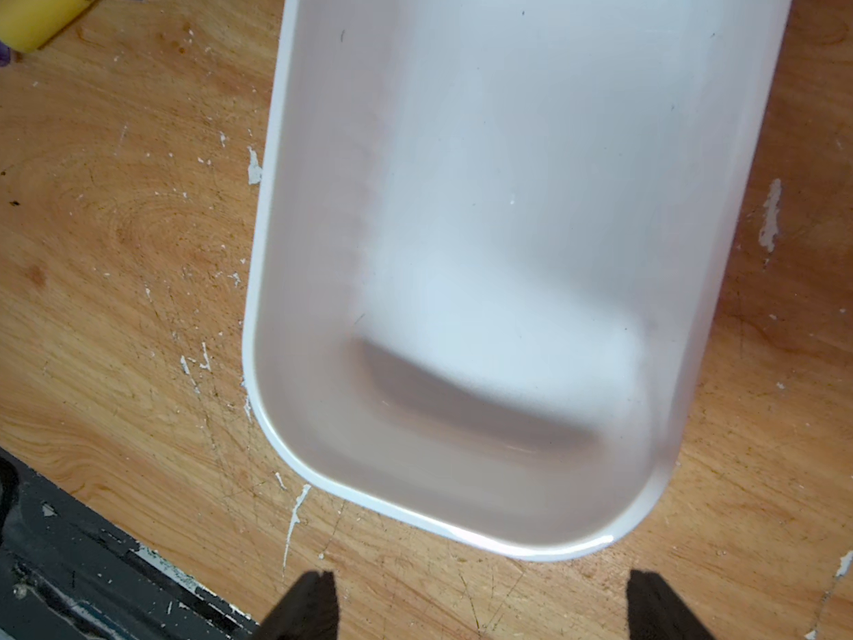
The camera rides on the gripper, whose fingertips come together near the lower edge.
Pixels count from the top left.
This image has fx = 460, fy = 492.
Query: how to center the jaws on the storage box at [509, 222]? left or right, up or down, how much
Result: Go 0.7 cm right and 3.7 cm up.
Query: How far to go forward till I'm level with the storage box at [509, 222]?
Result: Still 15.3 cm.
